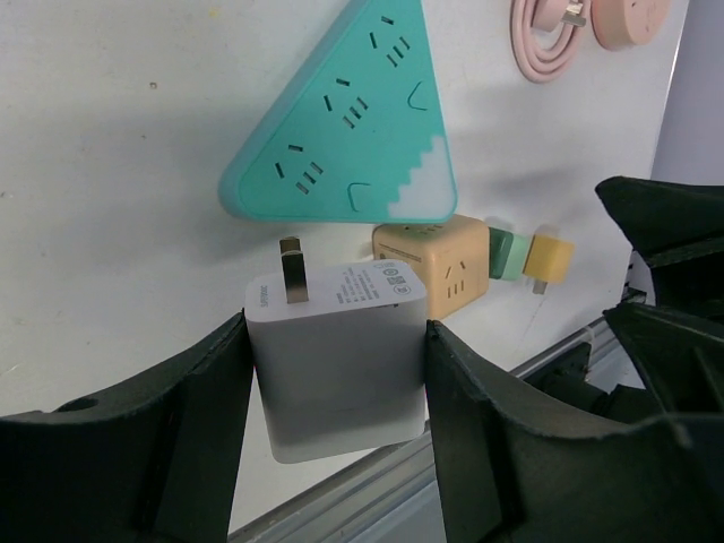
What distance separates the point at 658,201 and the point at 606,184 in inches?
1.06

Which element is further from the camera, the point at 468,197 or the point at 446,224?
the point at 468,197

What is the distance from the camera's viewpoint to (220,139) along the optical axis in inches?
8.68

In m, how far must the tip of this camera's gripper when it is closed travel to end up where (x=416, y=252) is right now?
0.131

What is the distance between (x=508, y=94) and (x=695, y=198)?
179 millimetres

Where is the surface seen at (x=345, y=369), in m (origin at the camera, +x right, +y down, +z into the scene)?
(-0.004, 0.028, 0.132)

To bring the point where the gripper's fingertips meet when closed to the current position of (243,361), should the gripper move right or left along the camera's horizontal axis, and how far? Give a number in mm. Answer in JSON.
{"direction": "left", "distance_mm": 27}

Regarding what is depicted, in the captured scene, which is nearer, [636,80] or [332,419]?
[332,419]

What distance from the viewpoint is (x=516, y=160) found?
0.383 m

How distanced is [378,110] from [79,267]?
0.163 m

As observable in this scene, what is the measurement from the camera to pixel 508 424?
65 mm

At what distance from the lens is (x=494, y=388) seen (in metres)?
0.087

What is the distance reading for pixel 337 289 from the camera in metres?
0.135

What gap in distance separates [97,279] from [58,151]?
0.058 metres

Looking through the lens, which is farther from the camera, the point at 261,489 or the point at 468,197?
the point at 468,197

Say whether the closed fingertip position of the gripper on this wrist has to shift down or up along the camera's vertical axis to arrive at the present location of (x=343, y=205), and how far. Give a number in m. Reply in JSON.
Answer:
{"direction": "up", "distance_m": 0.054}

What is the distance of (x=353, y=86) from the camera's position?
8.74 inches

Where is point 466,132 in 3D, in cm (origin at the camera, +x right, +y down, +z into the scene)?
(8.0, -10.7, 33.3)

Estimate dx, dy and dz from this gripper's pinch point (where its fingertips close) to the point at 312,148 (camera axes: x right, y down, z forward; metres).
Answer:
(-0.017, -0.079, 0.068)

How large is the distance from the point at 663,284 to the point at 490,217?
15.5cm

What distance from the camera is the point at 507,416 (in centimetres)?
6.9

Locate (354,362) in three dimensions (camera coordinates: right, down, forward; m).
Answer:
(-0.002, 0.026, 0.132)

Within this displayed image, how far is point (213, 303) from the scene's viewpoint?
0.243 metres

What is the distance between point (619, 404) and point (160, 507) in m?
0.498

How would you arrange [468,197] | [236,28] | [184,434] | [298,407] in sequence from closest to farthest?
[184,434], [298,407], [236,28], [468,197]

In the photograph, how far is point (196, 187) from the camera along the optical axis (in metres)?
0.220

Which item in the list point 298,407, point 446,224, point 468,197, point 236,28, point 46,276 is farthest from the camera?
point 468,197
